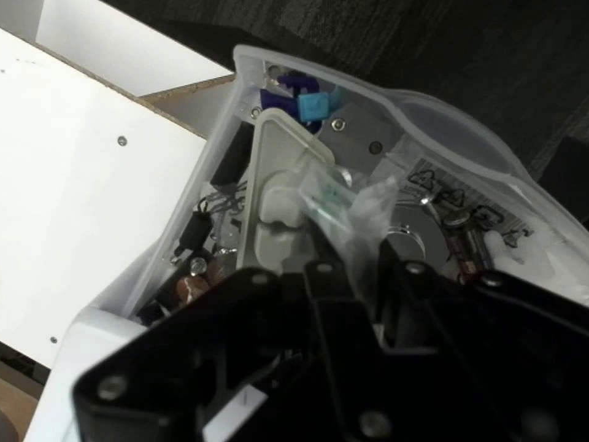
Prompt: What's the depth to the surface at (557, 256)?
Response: 0.188 m

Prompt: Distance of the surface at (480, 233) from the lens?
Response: 0.197 m

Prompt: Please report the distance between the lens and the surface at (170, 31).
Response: 0.629 m

